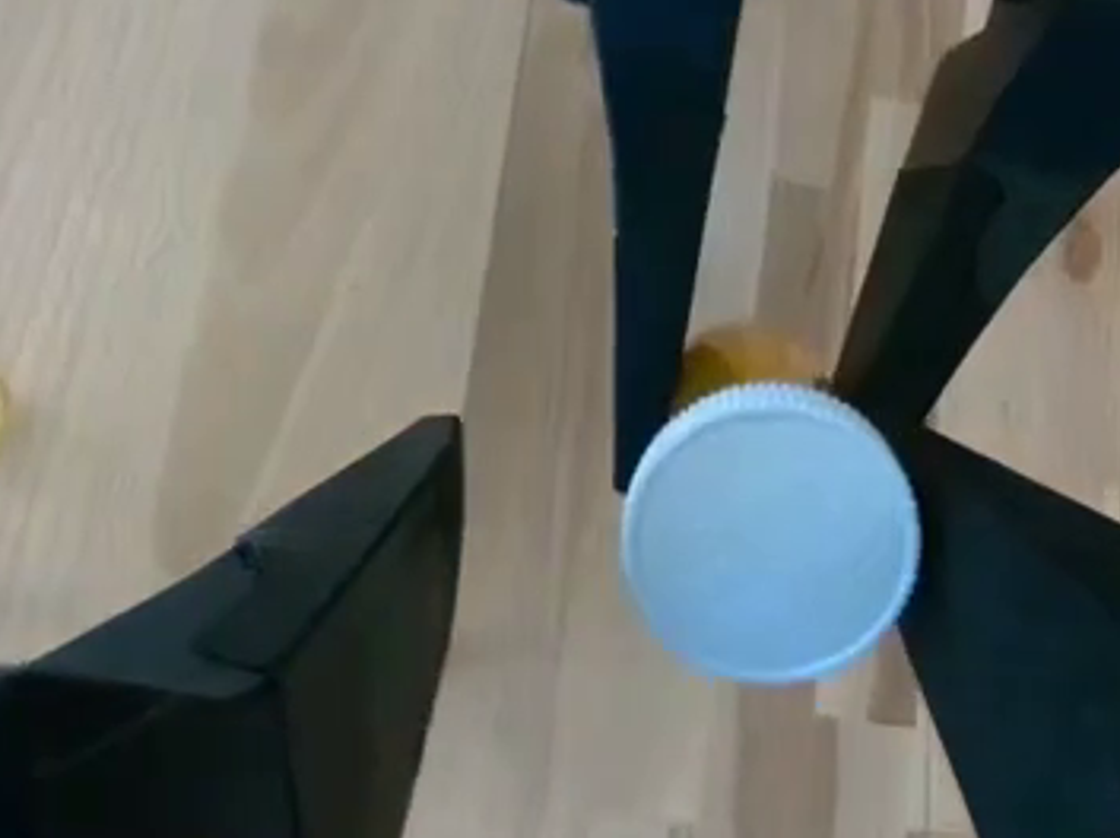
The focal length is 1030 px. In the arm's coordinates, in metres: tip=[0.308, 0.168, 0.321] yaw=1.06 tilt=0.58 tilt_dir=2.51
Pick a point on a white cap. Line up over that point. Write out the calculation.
White cap: pixel (766, 506)
Where the gripper would land: (688, 470)
Gap right in the image ≈ 0.003 m
Gap up in the image ≈ -0.004 m
Image right, in the arm's axes = (cos(yaw), sin(yaw)) = (cos(1.06), sin(1.06)) = (0.489, 0.872)
Image up, in the arm's axes = (-sin(yaw), cos(yaw)) = (-0.872, 0.489)
Move = gap right × image right + gap up × image up = 0.003 × (0.489, 0.872) + (-0.004) × (-0.872, 0.489) = (0.005, 0.001) m
Goal = tip + move = (0.308, 0.168) + (0.005, 0.001) = (0.313, 0.169) m
Distance to move = √(0.005² + 0.001²) = 0.005 m
Already lined up (within 0.02 m)? 0.005 < 0.02, so yes
